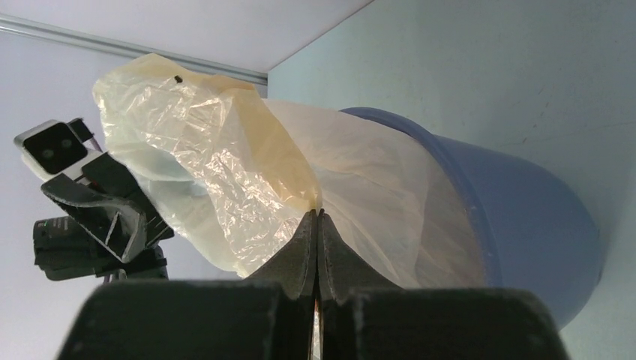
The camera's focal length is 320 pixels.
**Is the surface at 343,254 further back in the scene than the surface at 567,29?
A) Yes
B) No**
B

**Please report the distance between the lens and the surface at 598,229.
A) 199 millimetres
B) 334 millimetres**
B

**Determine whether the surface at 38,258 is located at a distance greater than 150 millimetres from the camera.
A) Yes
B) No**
A

